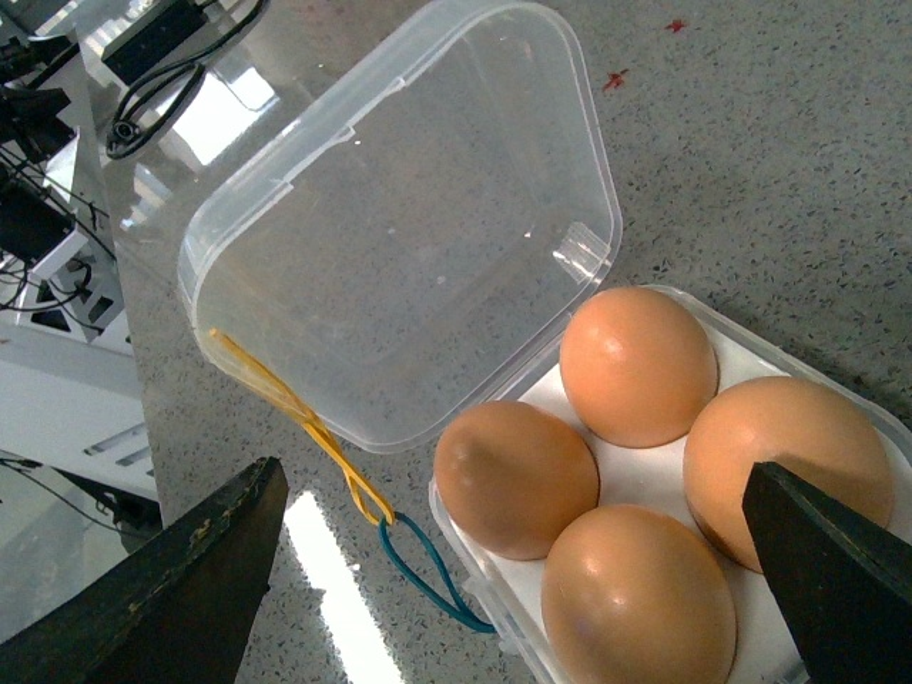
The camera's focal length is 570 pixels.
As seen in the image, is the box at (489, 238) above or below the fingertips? The box at (489, 238) appears above the fingertips in the image.
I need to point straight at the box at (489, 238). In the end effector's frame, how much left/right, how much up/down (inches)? Aligning the claw with the box at (489, 238) in the end effector's frame takes 0.3 inches right and 1.0 inches down.
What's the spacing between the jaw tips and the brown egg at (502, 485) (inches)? It's 2.0 inches.
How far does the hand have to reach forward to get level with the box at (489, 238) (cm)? 19.6 centimeters forward.
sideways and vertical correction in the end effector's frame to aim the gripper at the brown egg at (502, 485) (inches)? It's 0.2 inches right and 1.4 inches down in the gripper's frame.
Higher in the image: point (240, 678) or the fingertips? The fingertips are higher in the image.
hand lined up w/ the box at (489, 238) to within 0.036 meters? yes
